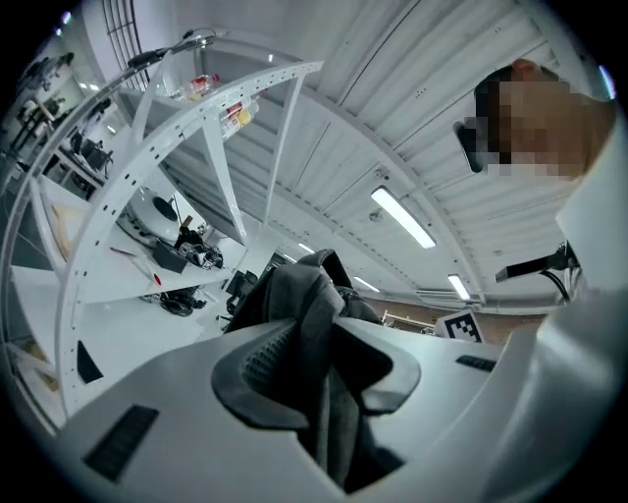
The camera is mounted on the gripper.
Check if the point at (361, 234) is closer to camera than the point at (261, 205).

no

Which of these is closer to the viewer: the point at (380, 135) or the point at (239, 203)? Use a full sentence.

Between the point at (380, 135) and the point at (239, 203), the one that comes first in depth is the point at (380, 135).

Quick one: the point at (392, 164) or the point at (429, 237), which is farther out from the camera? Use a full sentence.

Checking the point at (429, 237) against the point at (392, 164), the farther from the camera turns out to be the point at (429, 237).

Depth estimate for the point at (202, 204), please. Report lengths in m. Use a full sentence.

The camera sees the point at (202, 204) at a depth of 0.92 m.

